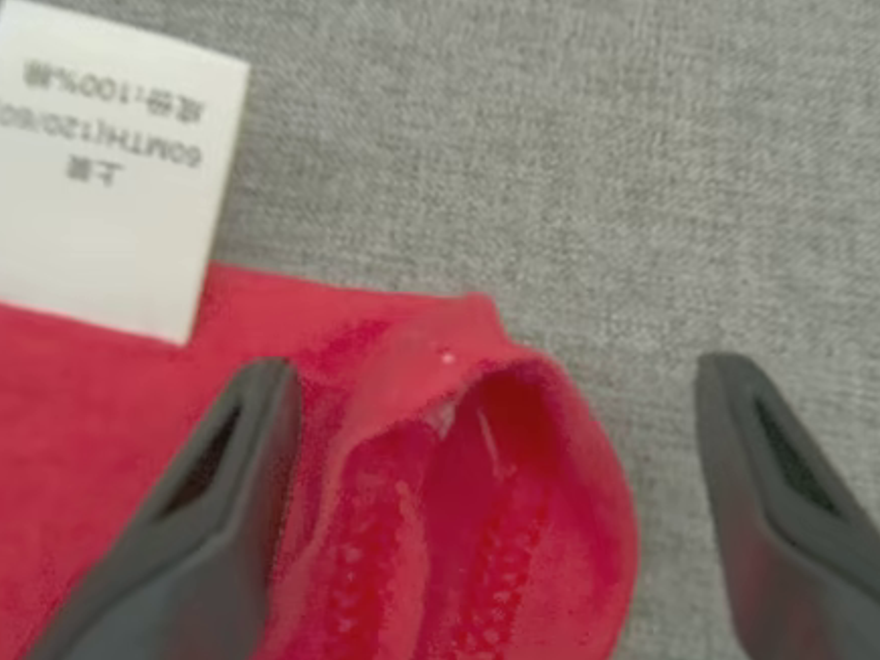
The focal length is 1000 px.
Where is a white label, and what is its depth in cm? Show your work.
Position in the image: (104, 102)
Opposite edges: (60, 314), (128, 26)
Span in pixels = √((128 − 60)² + (314 − 26)²) = 296 px
Physical span ≈ 3.3 cm
Distance = focal length × physical span ÷ span in pixels = 1000 × 3.3 ÷ 296 = 11.1 cm
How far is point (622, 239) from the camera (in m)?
0.13
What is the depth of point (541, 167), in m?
0.13
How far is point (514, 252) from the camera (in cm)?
12.5
